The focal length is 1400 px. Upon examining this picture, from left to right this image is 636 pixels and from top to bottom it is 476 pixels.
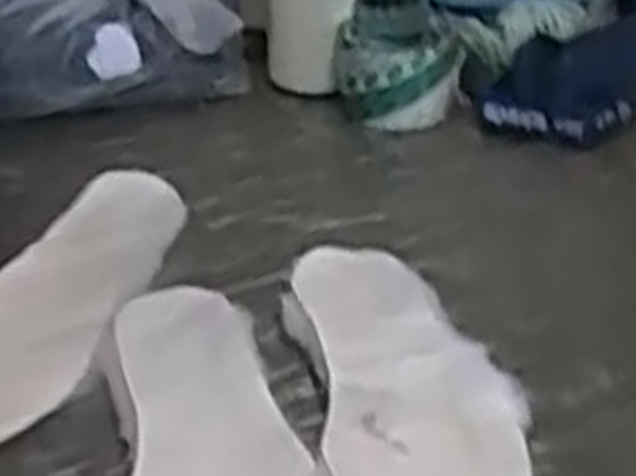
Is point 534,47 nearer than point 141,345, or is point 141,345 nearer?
point 141,345

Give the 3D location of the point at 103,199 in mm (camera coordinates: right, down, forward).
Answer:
(-130, -24, 848)

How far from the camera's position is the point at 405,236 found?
83.3 cm

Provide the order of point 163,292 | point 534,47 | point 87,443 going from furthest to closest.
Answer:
point 534,47 → point 163,292 → point 87,443

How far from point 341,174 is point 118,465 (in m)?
0.324

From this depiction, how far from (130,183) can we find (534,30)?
31.0cm

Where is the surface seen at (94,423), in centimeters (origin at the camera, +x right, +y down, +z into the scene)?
(-10.8, 9.0, 68.7)

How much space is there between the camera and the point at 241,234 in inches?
33.06

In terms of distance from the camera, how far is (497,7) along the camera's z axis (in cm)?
96.7

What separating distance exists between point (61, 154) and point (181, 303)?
0.812ft

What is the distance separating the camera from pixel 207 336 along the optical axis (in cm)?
71.2

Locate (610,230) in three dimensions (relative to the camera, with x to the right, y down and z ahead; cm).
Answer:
(17.1, -0.5, 82.2)

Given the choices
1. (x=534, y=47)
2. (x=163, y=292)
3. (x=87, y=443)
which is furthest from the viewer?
(x=534, y=47)

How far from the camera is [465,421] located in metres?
0.660

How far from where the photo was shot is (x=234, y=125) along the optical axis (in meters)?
0.999

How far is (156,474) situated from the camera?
640mm

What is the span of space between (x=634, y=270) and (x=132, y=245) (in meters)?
0.284

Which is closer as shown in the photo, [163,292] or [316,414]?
[316,414]

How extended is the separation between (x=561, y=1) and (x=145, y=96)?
0.298 m

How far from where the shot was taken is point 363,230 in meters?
0.838

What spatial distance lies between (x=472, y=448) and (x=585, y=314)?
145mm

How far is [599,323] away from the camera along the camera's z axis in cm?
75.1

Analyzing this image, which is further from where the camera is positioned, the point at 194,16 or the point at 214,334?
the point at 194,16
